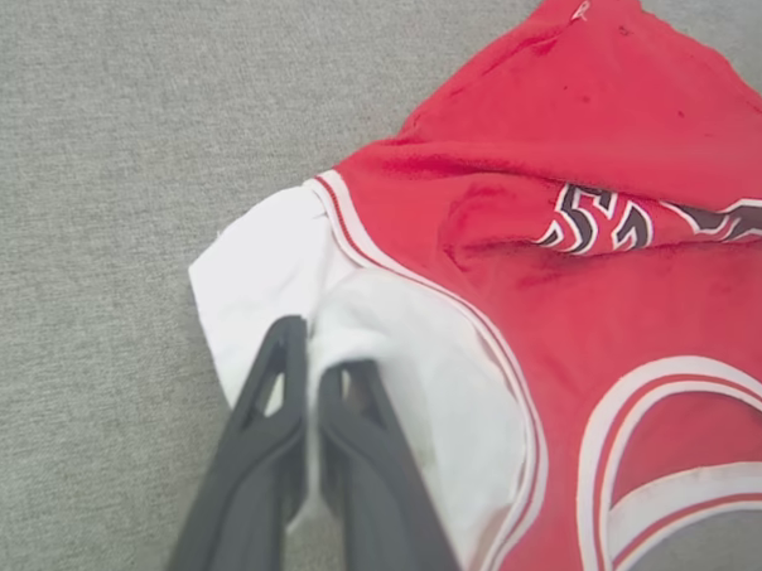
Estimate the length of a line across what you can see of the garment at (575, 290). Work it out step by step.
Physical size ≈ 23.2 cm
Edge pixels: (423, 103), (754, 509)
Size in the image = √((754 - 423)² + (509 - 103)²) = 524 px
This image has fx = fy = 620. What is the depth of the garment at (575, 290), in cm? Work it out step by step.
Distance from the camera = focal length · physical size / size in the image = 620 · 23.2 / 524 = 27.5 cm
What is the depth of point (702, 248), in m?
0.297
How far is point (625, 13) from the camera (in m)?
0.362
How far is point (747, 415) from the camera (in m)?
0.270
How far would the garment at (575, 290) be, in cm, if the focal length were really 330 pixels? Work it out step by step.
Distance from the camera = focal length · physical size / size in the image = 330 · 23.2 / 524 = 14.6 cm
